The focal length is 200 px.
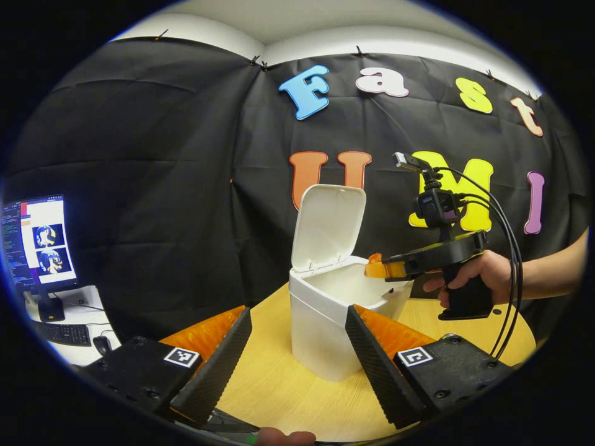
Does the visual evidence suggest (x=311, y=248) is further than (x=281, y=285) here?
No

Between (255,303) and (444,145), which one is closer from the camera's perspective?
(444,145)

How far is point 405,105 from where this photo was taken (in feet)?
1.842

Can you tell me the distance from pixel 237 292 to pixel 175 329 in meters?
0.386

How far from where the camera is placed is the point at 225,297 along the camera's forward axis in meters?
0.837

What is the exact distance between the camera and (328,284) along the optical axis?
0.427m

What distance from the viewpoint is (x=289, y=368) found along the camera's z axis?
371mm

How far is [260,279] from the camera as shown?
34.95 inches

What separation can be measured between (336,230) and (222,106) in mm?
805

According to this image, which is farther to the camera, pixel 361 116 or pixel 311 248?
pixel 361 116

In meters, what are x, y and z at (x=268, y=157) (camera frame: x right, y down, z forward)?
(-0.126, -0.316, 0.796)

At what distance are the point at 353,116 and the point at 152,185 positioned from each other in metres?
0.816

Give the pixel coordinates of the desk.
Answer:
(279,390)

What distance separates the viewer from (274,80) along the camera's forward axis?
2.550ft

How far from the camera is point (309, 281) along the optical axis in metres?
0.382

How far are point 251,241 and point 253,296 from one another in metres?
0.317

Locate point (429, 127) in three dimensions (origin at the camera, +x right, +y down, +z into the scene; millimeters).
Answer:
(487, -414, 536)

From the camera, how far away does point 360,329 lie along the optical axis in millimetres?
105
